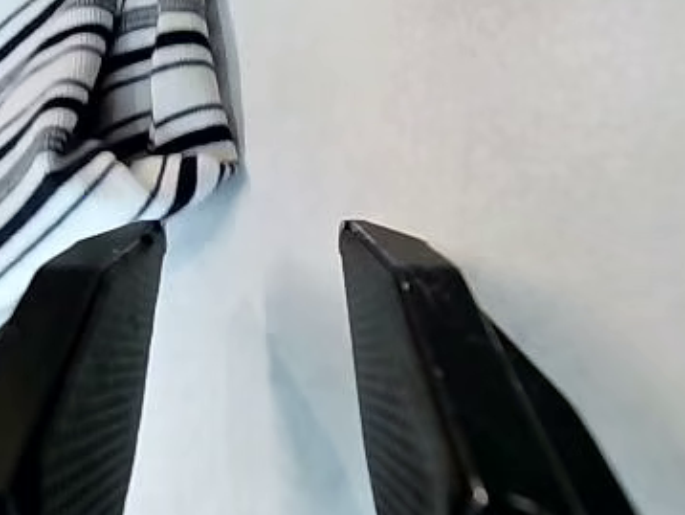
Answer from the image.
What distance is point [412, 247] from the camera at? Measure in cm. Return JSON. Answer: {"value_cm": 8.6}
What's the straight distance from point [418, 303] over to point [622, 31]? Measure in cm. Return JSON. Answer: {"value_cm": 6.4}
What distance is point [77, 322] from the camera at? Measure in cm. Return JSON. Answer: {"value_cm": 6.4}
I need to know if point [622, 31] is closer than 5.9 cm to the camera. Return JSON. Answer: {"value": false}
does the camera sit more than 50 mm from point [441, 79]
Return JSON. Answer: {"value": true}
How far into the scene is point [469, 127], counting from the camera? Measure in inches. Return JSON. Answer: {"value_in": 4.3}
